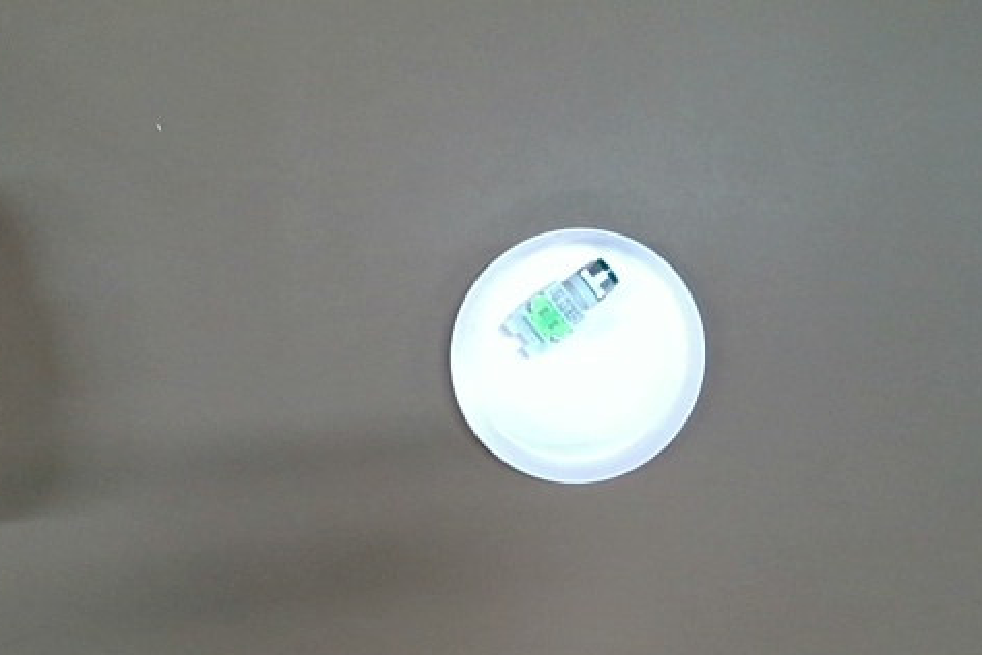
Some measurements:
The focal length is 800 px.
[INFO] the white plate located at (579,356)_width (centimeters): 19
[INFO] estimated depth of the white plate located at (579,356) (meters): 0.59
